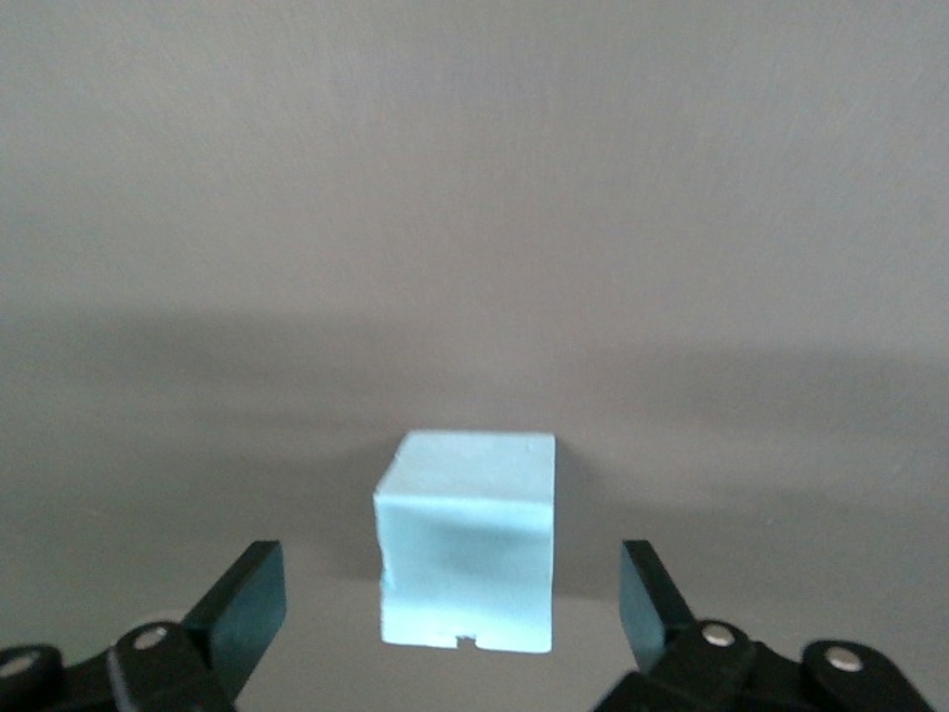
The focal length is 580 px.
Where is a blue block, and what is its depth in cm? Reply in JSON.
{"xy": [470, 542], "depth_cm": 17.2}
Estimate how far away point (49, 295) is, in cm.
24.2
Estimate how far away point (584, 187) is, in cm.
21.5
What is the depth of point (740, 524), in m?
0.243
